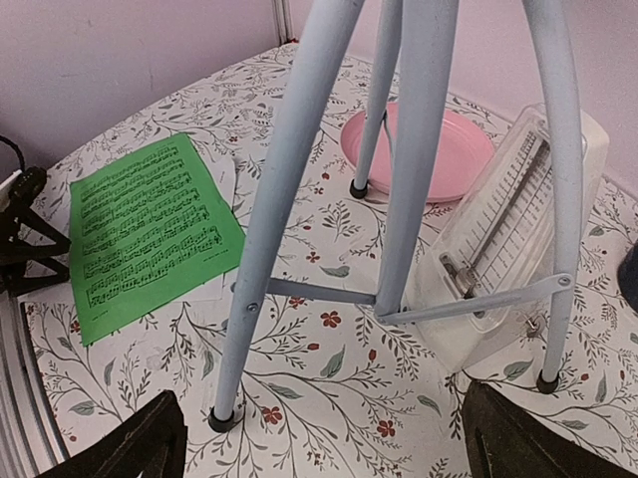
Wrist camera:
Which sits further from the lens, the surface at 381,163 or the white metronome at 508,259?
The more distant is the surface at 381,163.
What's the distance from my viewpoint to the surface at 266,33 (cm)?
Estimated at 74.8 cm.
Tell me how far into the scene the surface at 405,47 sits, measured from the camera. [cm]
10.5 cm from the camera.
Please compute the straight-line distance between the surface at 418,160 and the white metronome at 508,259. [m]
Around 0.097 m, point to point.
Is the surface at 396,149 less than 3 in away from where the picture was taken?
nope
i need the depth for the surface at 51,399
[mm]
Roughly 237 mm.
